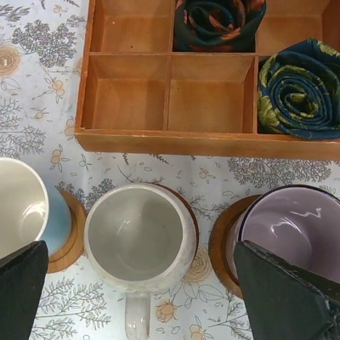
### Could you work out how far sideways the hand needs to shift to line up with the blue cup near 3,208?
left 133 mm

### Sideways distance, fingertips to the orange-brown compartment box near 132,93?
left 12 mm

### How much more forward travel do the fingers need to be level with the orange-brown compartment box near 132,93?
approximately 256 mm

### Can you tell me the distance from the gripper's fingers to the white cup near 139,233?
approximately 191 mm

